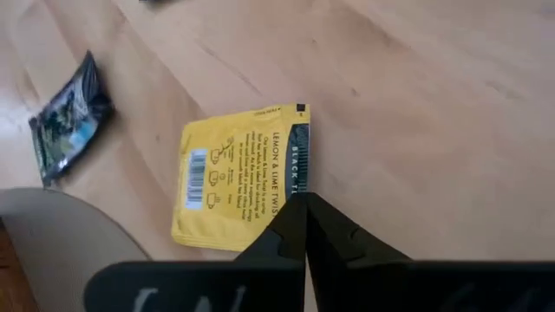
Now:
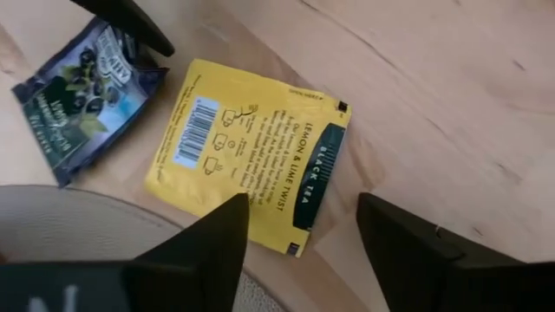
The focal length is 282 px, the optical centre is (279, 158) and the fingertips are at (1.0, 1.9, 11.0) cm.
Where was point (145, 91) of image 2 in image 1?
[96, 120]
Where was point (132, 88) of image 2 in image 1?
[90, 119]
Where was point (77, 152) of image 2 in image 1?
[57, 164]
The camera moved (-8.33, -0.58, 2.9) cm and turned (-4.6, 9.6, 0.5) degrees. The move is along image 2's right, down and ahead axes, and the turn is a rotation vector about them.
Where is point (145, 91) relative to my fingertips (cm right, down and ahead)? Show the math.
Match in image 1: (96, 120)
Lens distortion: small
Corrected for the turn = (96, 120) rotated by (4.6, -9.6, -0.5) degrees = (16, 92)
Parallax in x = 16 - 145 = -129 px
Pixels from centre = 16 - 279 = -263 px
Depth = (focal length * move right - pixels from centre * move ahead) / parallax = (282 * (-8.33) - (-263) * 2.9) / (-129) = (-2349.06 - (-762.7)) / (-129) = -1586.36 / (-129) = 12.3 cm
Right of the camera = (x - centre x) * depth / focal length = (145 - 279) * 12.3 / 282 = -5.8 cm
Down from the camera = (y - centre y) * depth / focal length = (91 - 158) * 12.3 / 282 = -2.9 cm
From the fingertips = (right, down, depth) - fingertips = (-5.8, -2.9, 12.3) - (1.0, 1.9, 11.0) = (-6.8, -4.8, 1.3) cm
If I closed now, would that point be between the fingertips? no
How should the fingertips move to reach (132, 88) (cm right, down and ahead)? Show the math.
Match in image 1: (90, 119)
Lens distortion: small
Corrected for the turn = (90, 119) rotated by (4.6, -9.6, -0.5) degrees = (8, 90)
Parallax in x = 8 - 132 = -124 px
Pixels from centre = 8 - 279 = -271 px
Depth = (focal length * move right - pixels from centre * move ahead) / parallax = (282 * (-8.33) - (-271) * 2.9) / (-124) = (-2349.06 - (-785.9)) / (-124) = -1563.16 / (-124) = 12.6 cm
Right of the camera = (x - centre x) * depth / focal length = (132 - 279) * 12.6 / 282 = -6.6 cm
Down from the camera = (y - centre y) * depth / focal length = (88 - 158) * 12.6 / 282 = -3.1 cm
From the fingertips = (right, down, depth) - fingertips = (-6.6, -3.1, 12.6) - (1.0, 1.9, 11.0) = (-7.6, -5.0, 1.6) cm
If I closed now, would that point be between the fingertips? no
